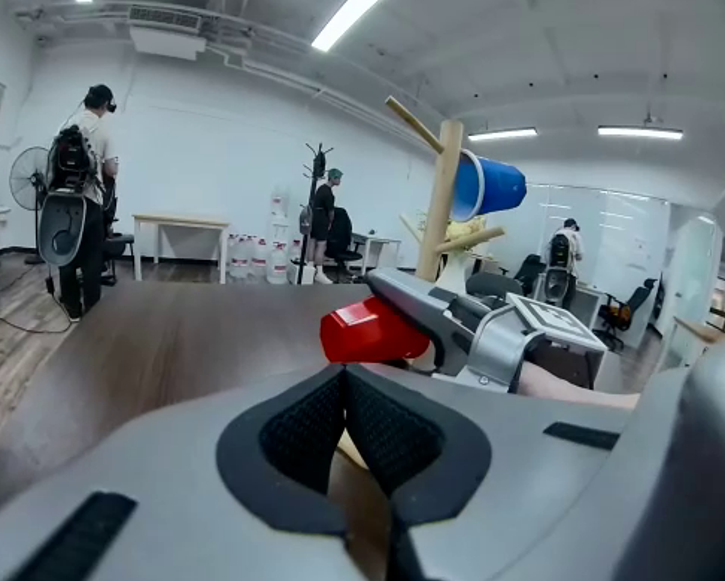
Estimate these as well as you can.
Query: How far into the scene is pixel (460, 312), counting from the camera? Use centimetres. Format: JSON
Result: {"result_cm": 16.0}
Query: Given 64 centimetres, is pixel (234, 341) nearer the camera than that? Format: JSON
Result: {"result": true}
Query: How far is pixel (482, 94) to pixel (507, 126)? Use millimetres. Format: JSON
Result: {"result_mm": 1083}
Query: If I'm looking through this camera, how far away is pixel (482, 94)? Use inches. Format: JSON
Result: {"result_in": 114.0}
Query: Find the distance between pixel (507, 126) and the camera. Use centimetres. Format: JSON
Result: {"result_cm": 353.2}
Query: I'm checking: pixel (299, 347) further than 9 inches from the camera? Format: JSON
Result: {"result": true}
